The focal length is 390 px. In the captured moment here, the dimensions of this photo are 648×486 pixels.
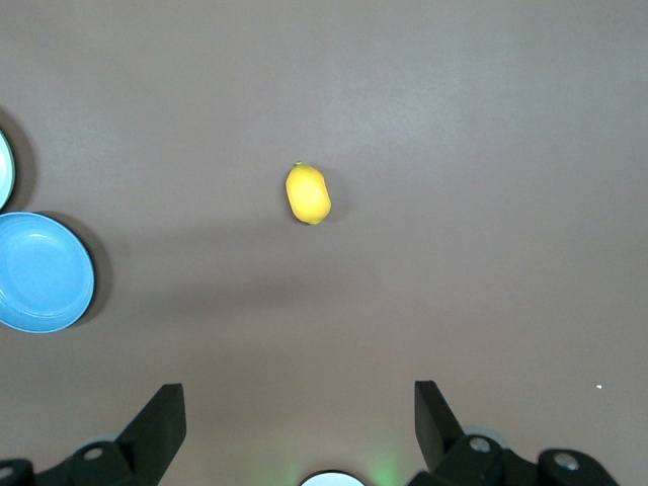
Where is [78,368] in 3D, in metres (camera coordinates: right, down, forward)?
(-0.430, 0.214, 0.672)

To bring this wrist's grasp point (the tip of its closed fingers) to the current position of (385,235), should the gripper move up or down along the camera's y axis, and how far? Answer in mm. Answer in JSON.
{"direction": "up", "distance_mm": 74}

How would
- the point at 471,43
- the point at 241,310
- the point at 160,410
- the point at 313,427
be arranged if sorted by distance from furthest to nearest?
the point at 313,427
the point at 241,310
the point at 471,43
the point at 160,410

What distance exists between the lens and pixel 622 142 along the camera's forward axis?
0.574 m

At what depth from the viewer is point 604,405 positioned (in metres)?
0.665

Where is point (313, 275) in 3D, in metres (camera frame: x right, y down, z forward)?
(-0.021, 0.050, 0.628)

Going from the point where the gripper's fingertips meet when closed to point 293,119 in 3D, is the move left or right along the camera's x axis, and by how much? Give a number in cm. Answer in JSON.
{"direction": "left", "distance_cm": 3.9}

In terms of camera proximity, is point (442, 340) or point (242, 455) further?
point (242, 455)

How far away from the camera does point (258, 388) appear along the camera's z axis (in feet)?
2.205

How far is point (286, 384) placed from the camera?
2.197ft

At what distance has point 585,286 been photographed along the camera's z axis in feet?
2.039

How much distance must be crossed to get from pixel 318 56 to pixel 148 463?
1.824ft

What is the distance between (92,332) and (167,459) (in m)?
0.629

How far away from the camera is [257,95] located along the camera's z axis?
572 millimetres

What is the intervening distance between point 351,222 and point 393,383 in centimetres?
28.6

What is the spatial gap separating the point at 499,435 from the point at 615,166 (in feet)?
1.574

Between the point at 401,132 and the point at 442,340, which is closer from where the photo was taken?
the point at 401,132

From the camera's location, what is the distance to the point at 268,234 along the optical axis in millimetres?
615

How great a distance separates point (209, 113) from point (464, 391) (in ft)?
2.002

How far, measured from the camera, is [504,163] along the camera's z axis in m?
0.584

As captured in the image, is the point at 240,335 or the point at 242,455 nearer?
the point at 240,335

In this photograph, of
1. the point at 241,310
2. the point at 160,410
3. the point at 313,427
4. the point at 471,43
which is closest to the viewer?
the point at 160,410

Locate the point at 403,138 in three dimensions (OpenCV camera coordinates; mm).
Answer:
(114, -158, 580)

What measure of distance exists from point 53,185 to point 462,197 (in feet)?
2.081

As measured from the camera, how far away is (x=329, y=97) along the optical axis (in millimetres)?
570

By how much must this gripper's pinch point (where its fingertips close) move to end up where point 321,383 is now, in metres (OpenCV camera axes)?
(0.002, 0.177, 0.504)

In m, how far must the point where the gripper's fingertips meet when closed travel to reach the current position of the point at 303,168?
0.426
